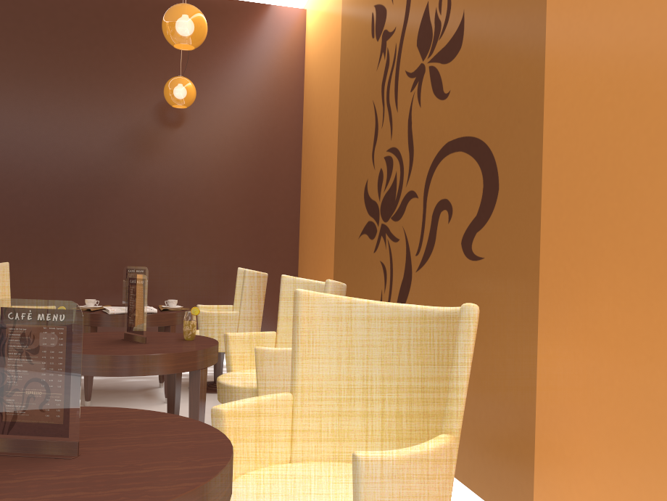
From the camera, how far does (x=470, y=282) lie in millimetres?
2969

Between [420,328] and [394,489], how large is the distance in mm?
609

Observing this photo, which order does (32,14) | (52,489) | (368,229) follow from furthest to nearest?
1. (32,14)
2. (368,229)
3. (52,489)

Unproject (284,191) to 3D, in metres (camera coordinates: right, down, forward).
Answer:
(-0.52, -0.63, 6.86)

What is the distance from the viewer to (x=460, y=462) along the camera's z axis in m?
3.01

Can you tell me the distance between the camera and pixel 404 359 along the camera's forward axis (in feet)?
6.69

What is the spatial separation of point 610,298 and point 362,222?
2.75 metres

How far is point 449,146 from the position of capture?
10.7 ft

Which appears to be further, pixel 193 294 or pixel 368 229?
pixel 193 294

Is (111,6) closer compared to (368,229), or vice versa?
(368,229)

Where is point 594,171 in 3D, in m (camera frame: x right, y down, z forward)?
(0.86, -0.26, 2.13)

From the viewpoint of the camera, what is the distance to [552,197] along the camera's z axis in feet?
7.75

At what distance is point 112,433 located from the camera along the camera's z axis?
1.58 meters

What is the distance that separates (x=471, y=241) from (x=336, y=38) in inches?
127

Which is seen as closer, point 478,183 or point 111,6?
point 478,183

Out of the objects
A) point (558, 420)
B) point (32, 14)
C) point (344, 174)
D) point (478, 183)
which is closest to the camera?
point (558, 420)

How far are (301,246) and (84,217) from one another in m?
2.17

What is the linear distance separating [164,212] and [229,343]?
319cm

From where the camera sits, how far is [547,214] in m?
2.39

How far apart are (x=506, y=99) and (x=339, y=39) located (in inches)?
122

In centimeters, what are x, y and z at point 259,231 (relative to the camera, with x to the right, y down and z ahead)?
(-78, -20, 679)

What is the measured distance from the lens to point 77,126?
246 inches

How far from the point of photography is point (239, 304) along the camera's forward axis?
18.9 feet
